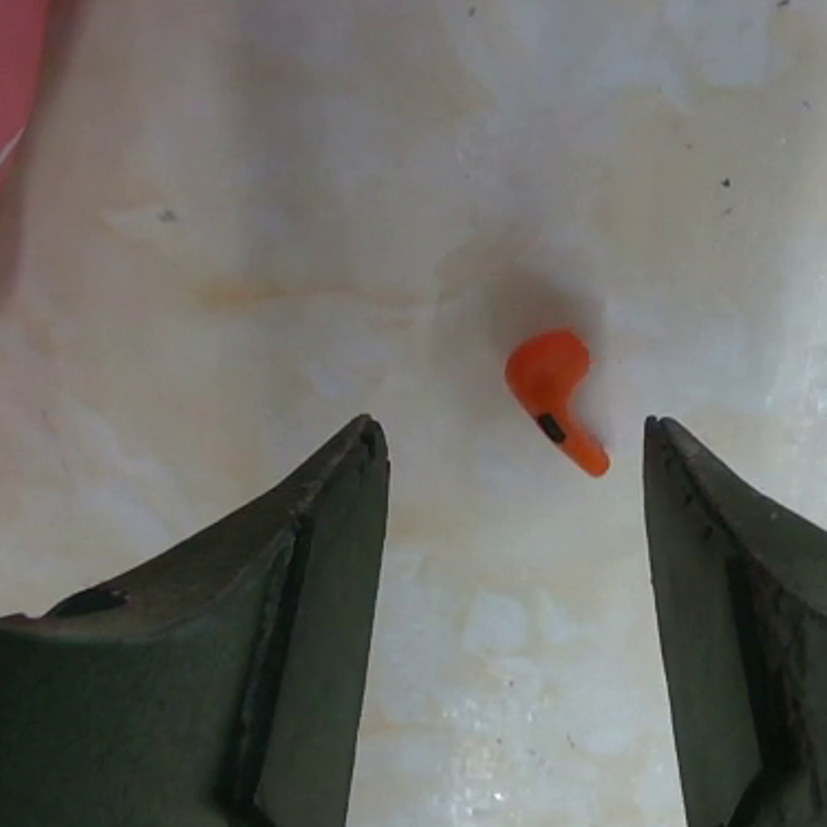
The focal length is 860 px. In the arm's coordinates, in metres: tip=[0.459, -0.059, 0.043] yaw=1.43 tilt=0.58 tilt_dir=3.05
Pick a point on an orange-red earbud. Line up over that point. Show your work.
Orange-red earbud: at (548, 367)
Going straight down, the gripper lands at: (520, 413)
Gap right in the picture ≈ 0.005 m
Gap up in the picture ≈ 0.009 m
Picture right, in the arm's axes = (cos(yaw), sin(yaw)) = (cos(1.43), sin(1.43)) = (0.140, 0.990)
Picture up, in the arm's axes = (-sin(yaw), cos(yaw)) = (-0.990, 0.140)
Move = gap right * picture right + gap up * picture up = 0.005 * (0.140, 0.990) + 0.009 * (-0.990, 0.140) = (-0.008, 0.006) m
New position = tip + move = (0.459, -0.059) + (-0.008, 0.006) = (0.451, -0.053) m
Length of the move = sqrt((-0.008)^2 + 0.006^2) = 0.010 m
Lined up already (within 0.02 m)? 0.010 < 0.02, so yes
